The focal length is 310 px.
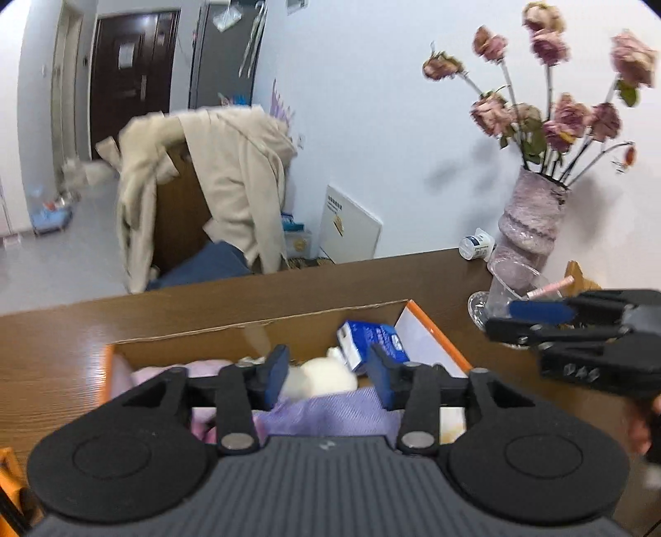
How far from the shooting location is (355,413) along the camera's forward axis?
24.1 centimetres

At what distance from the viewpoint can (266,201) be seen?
86.5 cm

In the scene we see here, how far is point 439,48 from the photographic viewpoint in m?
0.69

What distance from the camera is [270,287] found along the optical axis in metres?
0.44

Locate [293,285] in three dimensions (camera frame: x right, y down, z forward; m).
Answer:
(-0.054, 0.014, 0.455)

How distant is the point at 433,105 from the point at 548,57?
54.1cm

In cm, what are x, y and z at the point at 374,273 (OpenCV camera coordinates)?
(7.4, -0.4, 51.9)

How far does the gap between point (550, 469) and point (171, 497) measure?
0.07 m

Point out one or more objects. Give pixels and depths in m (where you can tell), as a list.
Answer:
- cardboard box [256, 326]: 0.280 m
- brown wooden table [62, 331]
- small white bottle [475, 244]: 0.607 m
- lilac cloth [331, 417]: 0.235 m
- blue tissue pack [372, 341]

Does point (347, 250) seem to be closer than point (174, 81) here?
Yes

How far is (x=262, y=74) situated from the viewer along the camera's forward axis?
206.5cm

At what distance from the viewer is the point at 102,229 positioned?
1819 mm

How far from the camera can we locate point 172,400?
2.84 inches

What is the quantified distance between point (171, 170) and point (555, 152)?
905 mm

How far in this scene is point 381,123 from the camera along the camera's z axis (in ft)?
3.29

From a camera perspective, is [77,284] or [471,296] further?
[77,284]

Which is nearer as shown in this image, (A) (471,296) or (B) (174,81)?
(A) (471,296)

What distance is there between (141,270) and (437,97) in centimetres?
99.6
